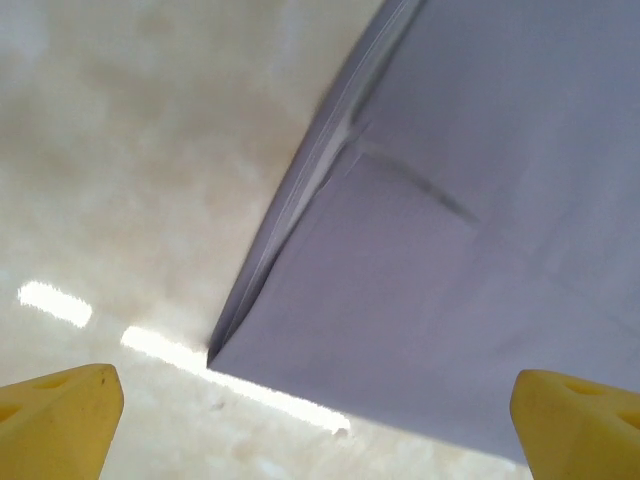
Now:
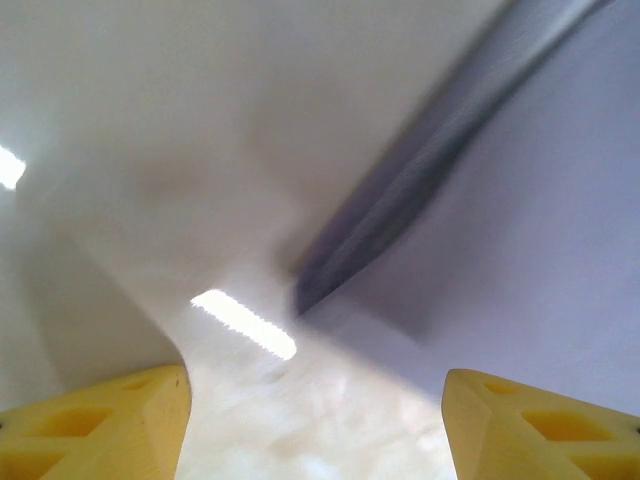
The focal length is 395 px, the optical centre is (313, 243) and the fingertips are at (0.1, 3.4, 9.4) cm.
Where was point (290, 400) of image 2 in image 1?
[236, 421]
